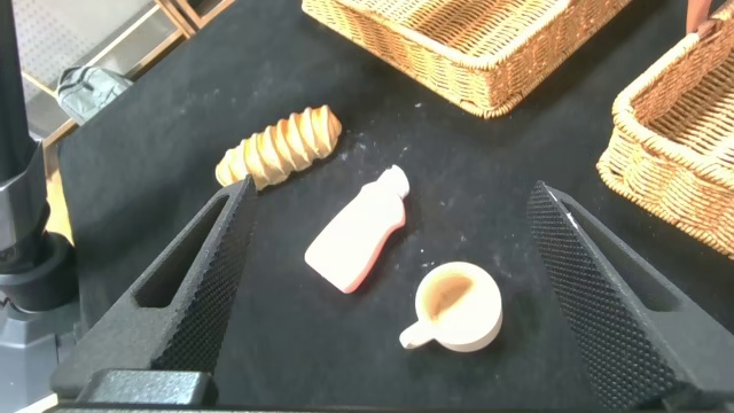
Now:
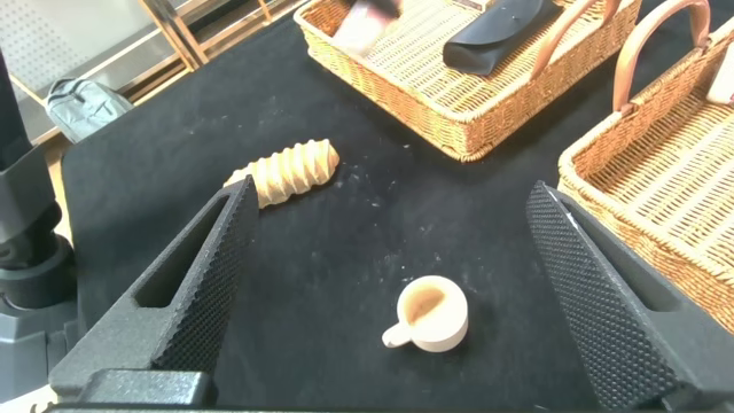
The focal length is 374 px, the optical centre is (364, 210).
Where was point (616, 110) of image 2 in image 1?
[691, 32]
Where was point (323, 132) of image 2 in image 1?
[323, 97]
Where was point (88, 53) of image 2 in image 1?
[93, 39]
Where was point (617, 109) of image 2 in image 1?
[693, 30]
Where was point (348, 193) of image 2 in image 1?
[354, 166]
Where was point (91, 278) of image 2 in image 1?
[91, 277]
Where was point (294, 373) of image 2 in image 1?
[303, 378]
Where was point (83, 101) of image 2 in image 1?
[92, 89]
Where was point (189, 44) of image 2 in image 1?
[190, 18]
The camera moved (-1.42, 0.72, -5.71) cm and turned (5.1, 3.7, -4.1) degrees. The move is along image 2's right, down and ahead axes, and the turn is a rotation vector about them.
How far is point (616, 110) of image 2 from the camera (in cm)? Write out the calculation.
Same point in image 1: (691, 32)
Lens distortion: small
Corrected for the turn = (691, 32) rotated by (-5.1, -3.7, 4.1) degrees = (650, 100)
Disparity in x = 650 − 616 = 34 px
Pixels from centre = 650 − 364 = 286 px
Depth = (focal length × move right − pixels from centre × move ahead) ÷ disparity = (374 × (-1.42) − 286 × (-5.71)) ÷ 34 = (-531.08 − (-1633.06)) ÷ 34 = 1101.98 ÷ 34 = 32.4 cm
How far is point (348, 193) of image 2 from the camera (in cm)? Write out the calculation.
Same point in image 1: (354, 166)
Lens distortion: small
Corrected for the turn = (354, 166) rotated by (-5.1, -3.7, 4.1) degrees = (332, 198)
Disparity in x = 332 − 348 = -16 px
Pixels from centre = 332 − 364 = -32 px
Depth = (focal length × move right − pixels from centre × move ahead) ÷ disparity = (374 × (-1.42) − (-32) × (-5.71)) ÷ (-16) = (-531.08 − 182.72) ÷ (-16) = -713.8 ÷ (-16) = 44.6 cm
